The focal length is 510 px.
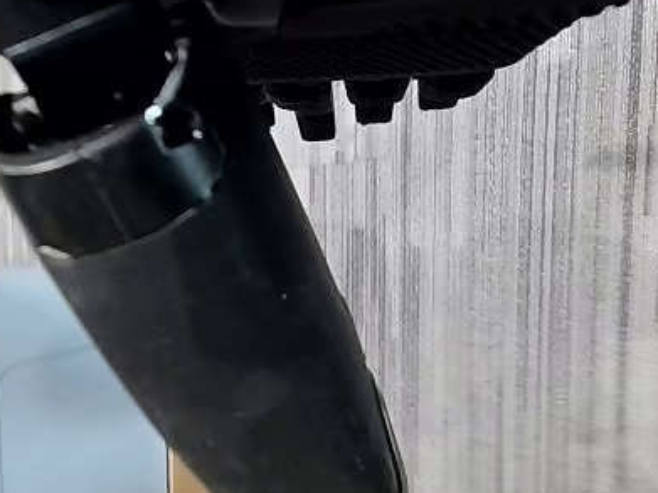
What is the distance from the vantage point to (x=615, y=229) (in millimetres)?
570

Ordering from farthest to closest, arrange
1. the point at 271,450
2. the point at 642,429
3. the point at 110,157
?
the point at 642,429 > the point at 271,450 > the point at 110,157

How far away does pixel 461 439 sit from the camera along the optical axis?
678mm

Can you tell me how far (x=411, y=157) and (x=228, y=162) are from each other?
2.239 ft

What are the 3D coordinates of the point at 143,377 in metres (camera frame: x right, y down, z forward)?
(-0.028, 0.020, 0.076)

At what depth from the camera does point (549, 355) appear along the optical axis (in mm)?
611

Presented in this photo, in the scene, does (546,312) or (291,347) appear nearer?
(291,347)

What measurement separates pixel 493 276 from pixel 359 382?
0.60 m

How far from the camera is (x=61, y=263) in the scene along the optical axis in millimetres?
68

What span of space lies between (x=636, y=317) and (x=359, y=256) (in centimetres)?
37.1

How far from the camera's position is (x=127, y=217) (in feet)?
0.21

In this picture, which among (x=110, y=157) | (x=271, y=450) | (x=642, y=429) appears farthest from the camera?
(x=642, y=429)

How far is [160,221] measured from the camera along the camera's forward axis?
0.07 meters

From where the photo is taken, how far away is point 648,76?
55.2cm

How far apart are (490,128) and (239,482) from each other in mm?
639

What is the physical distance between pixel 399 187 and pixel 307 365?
674mm

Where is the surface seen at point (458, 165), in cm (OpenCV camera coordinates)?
(17.0, -10.8, 68.3)

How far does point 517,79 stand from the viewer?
2.085 ft

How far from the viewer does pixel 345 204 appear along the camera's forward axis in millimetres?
801

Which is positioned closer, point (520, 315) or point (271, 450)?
point (271, 450)

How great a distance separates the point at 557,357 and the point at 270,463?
59.7cm

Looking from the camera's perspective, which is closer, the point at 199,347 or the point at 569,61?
the point at 199,347

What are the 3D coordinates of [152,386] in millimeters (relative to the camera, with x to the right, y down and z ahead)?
(-27, 21, 77)
